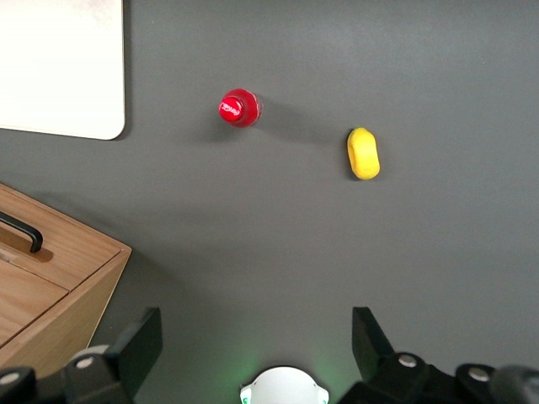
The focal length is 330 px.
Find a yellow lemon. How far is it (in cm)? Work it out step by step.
Location: (362, 151)
Endpoints: (358, 128), (367, 179)
Size in pixels = √((367 - 358)² + (179 - 128)²) = 52 px
Physical size ≈ 8.2 cm
Depth = focal length · physical size / size in pixels = 330 · 8.2 / 52 = 52.0 cm
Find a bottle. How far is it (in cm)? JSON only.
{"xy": [240, 107], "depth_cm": 36.0}
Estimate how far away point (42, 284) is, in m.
0.432
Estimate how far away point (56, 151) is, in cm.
55.8
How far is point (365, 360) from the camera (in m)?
0.115
